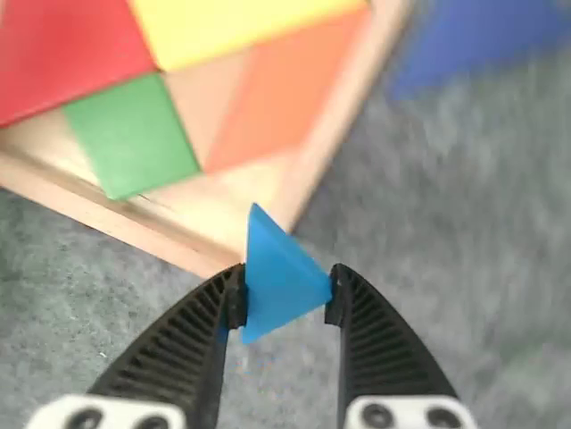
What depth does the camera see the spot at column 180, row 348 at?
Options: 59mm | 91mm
91mm
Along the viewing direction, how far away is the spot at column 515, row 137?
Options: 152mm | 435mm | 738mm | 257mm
152mm
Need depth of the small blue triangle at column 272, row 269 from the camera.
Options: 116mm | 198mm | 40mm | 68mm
116mm
